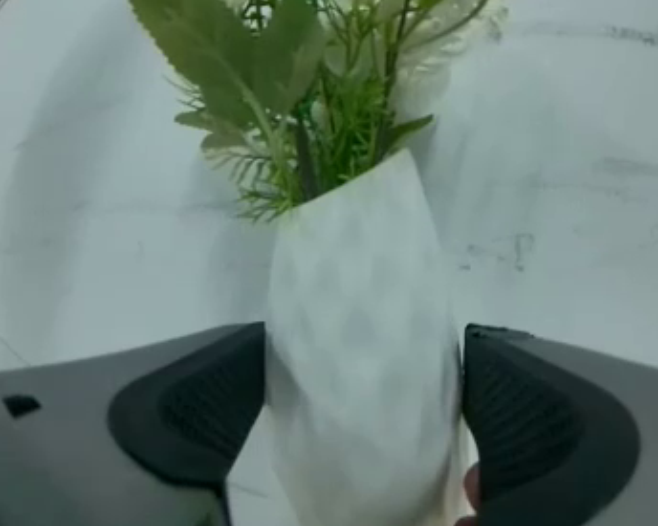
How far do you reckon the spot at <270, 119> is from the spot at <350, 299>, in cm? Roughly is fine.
approximately 6 cm

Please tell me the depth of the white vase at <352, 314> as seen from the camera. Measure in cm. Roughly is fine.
approximately 8 cm

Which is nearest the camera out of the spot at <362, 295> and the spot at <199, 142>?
the spot at <362, 295>

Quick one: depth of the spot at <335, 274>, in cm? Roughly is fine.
approximately 9 cm

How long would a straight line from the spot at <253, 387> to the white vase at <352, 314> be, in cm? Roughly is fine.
approximately 4 cm

